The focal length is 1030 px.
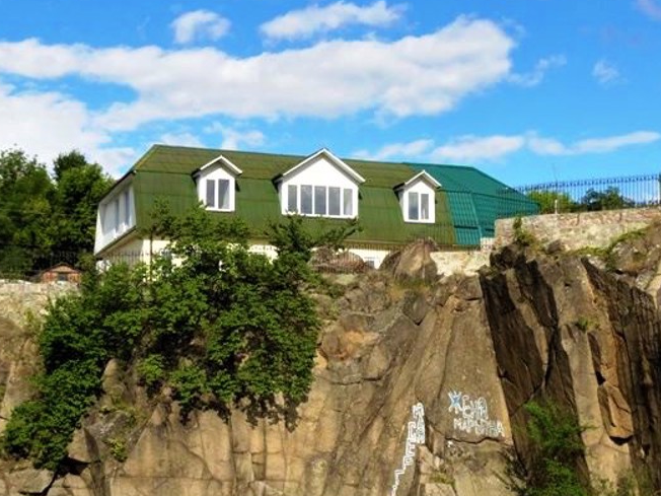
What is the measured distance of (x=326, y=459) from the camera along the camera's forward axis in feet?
120

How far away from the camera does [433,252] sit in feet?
140

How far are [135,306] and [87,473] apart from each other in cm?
635

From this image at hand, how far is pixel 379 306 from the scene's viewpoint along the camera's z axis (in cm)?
3939

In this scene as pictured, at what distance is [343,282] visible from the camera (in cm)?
4048

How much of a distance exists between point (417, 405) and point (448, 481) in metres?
3.12

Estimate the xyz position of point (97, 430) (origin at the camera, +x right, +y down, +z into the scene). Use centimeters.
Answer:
(-821, 645, 3613)

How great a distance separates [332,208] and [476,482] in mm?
18373

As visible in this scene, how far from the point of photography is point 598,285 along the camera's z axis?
35978 millimetres

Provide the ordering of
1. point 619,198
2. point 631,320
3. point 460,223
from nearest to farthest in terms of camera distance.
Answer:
point 631,320 < point 619,198 < point 460,223

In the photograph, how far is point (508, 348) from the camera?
3849 centimetres

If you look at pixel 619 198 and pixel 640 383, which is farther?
pixel 619 198

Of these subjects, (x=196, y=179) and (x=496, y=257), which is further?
(x=196, y=179)

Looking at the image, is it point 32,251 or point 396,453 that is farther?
point 32,251

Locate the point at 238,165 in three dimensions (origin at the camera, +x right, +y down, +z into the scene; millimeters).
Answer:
(-4499, -3998, 51198)

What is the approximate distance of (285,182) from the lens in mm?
50289

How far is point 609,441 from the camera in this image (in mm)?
35746

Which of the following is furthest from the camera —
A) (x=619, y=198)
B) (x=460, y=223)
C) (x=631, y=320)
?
(x=460, y=223)

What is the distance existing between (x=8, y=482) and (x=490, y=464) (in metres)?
17.5

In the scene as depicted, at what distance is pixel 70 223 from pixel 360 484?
31.6m

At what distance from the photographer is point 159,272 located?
38876 mm

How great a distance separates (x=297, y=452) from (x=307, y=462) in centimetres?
50

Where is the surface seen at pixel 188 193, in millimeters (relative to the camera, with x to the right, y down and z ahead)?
(-6724, -2553, 49174)
